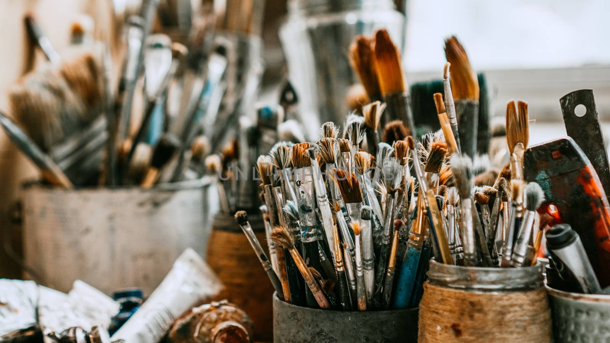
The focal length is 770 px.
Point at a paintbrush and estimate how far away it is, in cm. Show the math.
Position in the image: (463, 96)
Edge pixels: (454, 37), (471, 157)
Apparent size = √((471 − 454)² + (157 − 37)²) = 121 px
Real size ≈ 7.8 cm
Depth = focal length × real size / apparent size = 770 × 7.8 / 121 = 49.6 cm
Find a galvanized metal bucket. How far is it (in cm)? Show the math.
Position in the image: (113, 233)
Edge pixels: (24, 244), (209, 222)
Apparent size = √((209 − 24)² + (244 − 222)²) = 186 px
Real size ≈ 16.3 cm
Depth = focal length × real size / apparent size = 770 × 16.3 / 186 = 67.5 cm
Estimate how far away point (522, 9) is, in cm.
89.2
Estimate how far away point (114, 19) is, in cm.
89.5
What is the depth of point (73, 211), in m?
0.666
